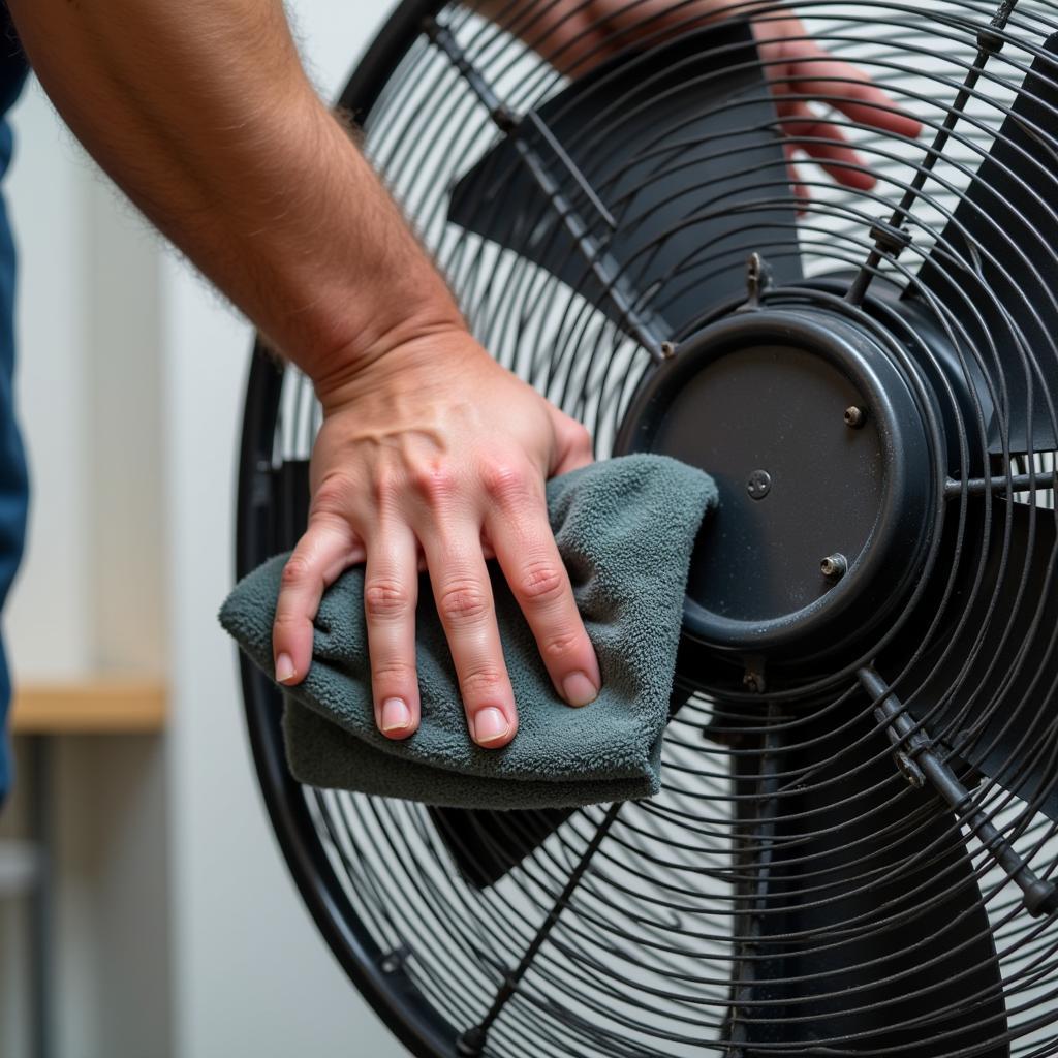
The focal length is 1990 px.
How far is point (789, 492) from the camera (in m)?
0.863
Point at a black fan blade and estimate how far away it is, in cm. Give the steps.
Pixel: (649, 180)
Edge pixels: (465, 227), (779, 142)
Apparent span = sqrt((779 - 465)^2 + (227 - 142)^2) = 325 px
True span ≈ 15.5 cm
Distance = focal length * true span / apparent span = 1990 * 15.5 / 325 = 94.9 cm
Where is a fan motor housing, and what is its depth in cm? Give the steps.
Pixel: (795, 479)
Edge pixels: (759, 308), (827, 651)
Apparent span = sqrt((827 - 759)^2 + (651 - 308)^2) = 350 px
True span ≈ 15.1 cm
Distance = focal length * true span / apparent span = 1990 * 15.1 / 350 = 85.9 cm
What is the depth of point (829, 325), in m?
0.849
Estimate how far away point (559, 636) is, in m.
0.835
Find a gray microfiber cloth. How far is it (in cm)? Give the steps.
Pixel: (550, 739)
Edge pixels: (288, 759), (686, 582)
Apparent span = sqrt((686 - 288)^2 + (759 - 582)^2) = 436 px
True span ≈ 18.5 cm
Distance = focal length * true span / apparent span = 1990 * 18.5 / 436 = 84.4 cm
